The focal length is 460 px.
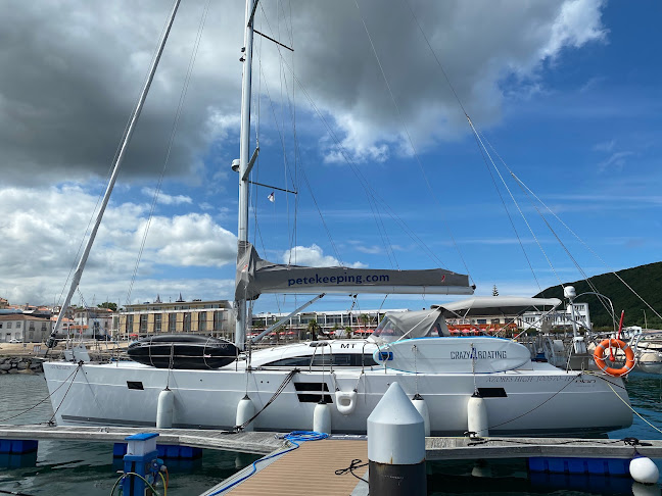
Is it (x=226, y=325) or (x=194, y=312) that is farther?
(x=194, y=312)

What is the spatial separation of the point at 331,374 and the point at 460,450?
2.93 metres

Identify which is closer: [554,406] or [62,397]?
[554,406]

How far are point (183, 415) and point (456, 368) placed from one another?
5949 millimetres

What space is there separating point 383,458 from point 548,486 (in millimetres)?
5839

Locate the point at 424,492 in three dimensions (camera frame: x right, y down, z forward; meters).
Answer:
(0.77, 2.02, 3.77)

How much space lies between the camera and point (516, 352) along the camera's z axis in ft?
30.8

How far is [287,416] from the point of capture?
9672mm

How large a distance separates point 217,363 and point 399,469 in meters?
7.42

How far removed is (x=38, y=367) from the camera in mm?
41875

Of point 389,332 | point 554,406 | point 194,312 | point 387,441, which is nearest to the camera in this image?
point 387,441

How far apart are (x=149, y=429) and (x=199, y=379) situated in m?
1.35

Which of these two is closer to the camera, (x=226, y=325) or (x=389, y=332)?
(x=389, y=332)

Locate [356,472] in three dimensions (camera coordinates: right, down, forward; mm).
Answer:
(350, 3132, 6387)

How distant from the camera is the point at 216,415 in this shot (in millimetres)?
9883

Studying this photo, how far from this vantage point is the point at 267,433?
8.98 meters

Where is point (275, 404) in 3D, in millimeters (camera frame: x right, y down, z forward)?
(-1176, 3311, 9656)

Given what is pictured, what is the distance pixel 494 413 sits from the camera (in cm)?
912

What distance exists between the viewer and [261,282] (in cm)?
1138

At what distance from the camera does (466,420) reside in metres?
9.07

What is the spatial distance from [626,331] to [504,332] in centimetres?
297

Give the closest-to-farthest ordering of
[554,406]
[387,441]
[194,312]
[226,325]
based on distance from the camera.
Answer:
[387,441] < [554,406] < [226,325] < [194,312]

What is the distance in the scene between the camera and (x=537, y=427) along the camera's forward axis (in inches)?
361
